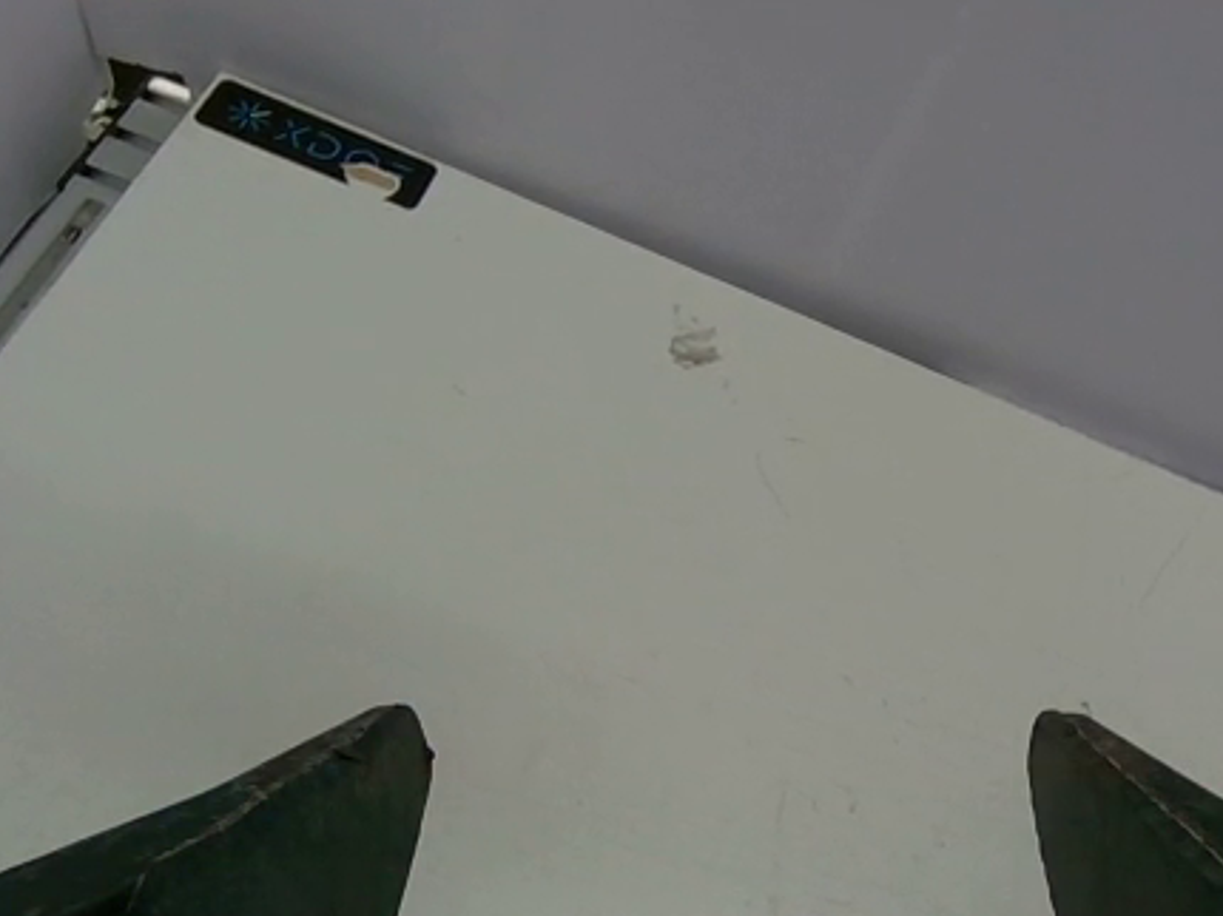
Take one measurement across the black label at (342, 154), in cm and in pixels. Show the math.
True size: about 11.1 cm
Endpoints: (208, 98), (426, 189)
Size in the image = sqrt((426 - 208)^2 + (189 - 98)^2) = 236 px
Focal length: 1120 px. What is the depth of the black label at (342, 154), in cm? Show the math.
Depth = focal length * true size / size in the image = 1120 * 11.1 / 236 = 52.7 cm
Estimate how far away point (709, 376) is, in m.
0.565
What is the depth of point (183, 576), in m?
0.439
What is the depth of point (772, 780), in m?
0.481
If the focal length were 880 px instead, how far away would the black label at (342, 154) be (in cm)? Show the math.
Depth = focal length * true size / size in the image = 880 * 11.1 / 236 = 41.4 cm
